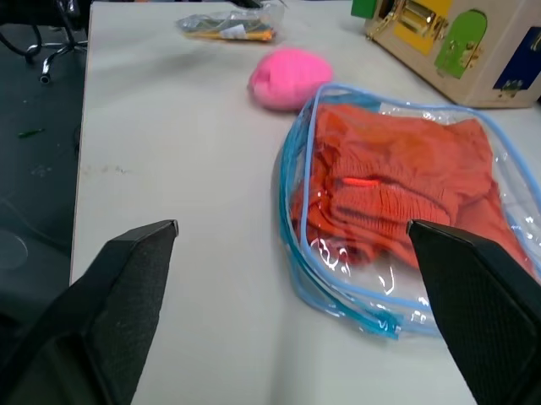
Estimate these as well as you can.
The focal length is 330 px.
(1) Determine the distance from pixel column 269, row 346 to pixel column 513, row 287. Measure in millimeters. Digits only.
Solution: 152
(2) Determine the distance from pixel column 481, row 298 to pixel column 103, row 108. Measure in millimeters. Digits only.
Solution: 378
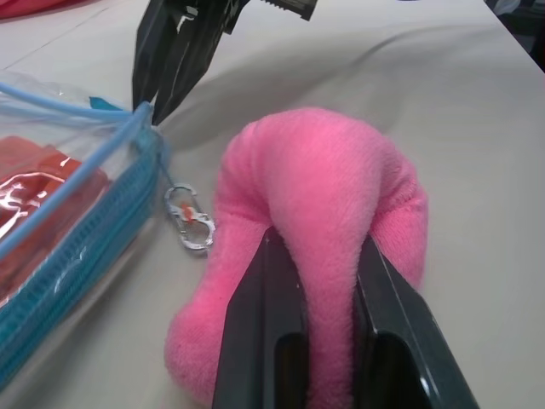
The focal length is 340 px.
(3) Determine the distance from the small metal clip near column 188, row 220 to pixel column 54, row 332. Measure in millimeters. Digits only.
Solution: 61
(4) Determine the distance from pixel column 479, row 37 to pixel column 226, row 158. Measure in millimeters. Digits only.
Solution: 277
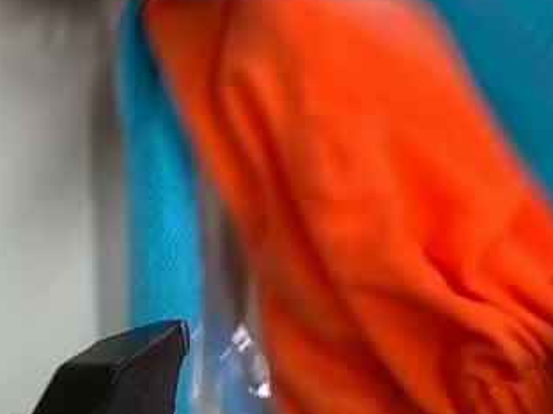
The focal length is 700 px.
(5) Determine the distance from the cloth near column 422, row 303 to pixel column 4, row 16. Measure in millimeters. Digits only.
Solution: 126
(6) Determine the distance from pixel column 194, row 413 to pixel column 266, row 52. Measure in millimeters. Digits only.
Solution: 58
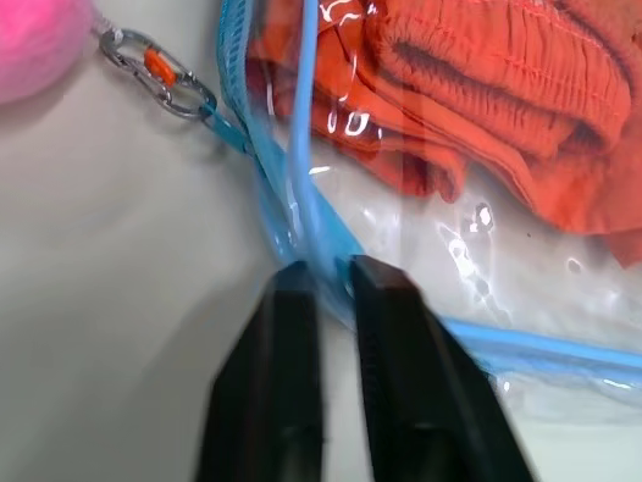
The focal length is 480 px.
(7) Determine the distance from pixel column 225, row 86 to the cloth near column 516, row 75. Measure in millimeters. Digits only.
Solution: 75
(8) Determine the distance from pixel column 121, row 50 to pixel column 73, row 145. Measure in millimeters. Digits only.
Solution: 30
